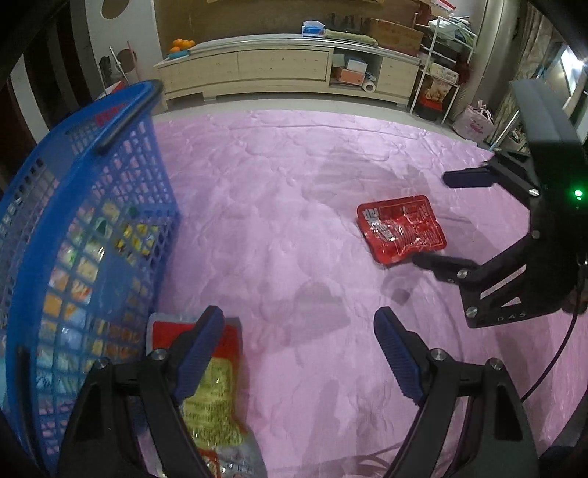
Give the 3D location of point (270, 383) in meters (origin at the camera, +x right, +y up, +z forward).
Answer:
(-0.017, -0.089, 0.126)

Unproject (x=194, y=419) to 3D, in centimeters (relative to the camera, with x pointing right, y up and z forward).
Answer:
(-6.7, -11.3, 10.3)

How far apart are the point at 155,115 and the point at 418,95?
5.902 feet

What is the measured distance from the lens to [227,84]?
1085mm

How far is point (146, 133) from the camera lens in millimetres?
100

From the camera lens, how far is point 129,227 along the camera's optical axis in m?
0.103

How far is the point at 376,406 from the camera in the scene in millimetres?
118

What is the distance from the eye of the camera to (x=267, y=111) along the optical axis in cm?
28.8

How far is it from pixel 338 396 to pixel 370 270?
9.8 cm

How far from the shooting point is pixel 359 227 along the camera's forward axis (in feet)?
0.622

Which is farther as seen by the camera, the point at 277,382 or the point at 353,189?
the point at 353,189

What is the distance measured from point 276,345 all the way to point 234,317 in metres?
0.035

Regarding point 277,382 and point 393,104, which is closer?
point 277,382

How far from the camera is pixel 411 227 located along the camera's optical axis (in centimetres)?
19.1

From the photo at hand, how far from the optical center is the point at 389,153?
0.249 meters

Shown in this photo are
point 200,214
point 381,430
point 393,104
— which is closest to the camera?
point 381,430

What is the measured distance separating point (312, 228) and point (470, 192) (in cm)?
23.3
